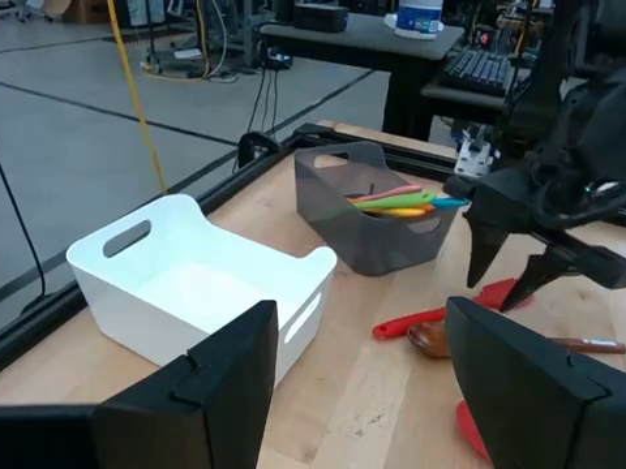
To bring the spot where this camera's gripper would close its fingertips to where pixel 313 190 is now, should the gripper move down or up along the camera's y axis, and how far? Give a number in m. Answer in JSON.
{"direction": "up", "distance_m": 0.074}

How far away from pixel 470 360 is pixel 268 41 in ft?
3.770

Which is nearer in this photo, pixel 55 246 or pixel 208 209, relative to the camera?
pixel 208 209

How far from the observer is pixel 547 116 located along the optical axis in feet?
1.955

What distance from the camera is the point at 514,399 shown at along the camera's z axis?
7.4 centimetres

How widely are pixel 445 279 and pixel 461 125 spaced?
0.658 m

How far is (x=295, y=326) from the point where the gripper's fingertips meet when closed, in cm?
22.0

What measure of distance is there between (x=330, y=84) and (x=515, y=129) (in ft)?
12.871

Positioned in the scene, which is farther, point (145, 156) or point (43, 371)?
point (145, 156)

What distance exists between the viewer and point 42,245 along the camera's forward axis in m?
1.852

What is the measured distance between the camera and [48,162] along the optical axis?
253.6cm

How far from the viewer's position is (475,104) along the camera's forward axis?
94.0 cm

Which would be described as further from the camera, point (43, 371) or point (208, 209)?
point (208, 209)

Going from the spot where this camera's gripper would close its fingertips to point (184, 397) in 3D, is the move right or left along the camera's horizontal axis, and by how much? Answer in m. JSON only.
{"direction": "left", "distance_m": 0.030}

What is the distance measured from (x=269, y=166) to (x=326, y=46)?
0.517m

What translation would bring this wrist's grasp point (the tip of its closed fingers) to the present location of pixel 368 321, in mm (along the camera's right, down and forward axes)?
(43, 66, 307)

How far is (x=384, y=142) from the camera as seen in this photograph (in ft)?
2.609

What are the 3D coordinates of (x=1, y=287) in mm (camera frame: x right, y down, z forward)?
(-1175, 199, 1593)

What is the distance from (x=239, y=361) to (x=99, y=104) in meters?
3.909

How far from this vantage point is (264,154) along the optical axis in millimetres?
693

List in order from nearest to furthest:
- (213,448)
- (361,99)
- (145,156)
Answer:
(213,448)
(145,156)
(361,99)

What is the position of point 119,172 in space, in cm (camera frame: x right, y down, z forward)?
(-113.7, -36.4, 248.7)

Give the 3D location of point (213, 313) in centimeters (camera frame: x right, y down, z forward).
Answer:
(-9.5, 7.5, 40.4)

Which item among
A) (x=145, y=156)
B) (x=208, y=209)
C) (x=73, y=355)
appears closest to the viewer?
(x=73, y=355)

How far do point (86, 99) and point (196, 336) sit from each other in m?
3.848

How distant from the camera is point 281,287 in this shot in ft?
1.359

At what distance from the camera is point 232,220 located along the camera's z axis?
1.804ft
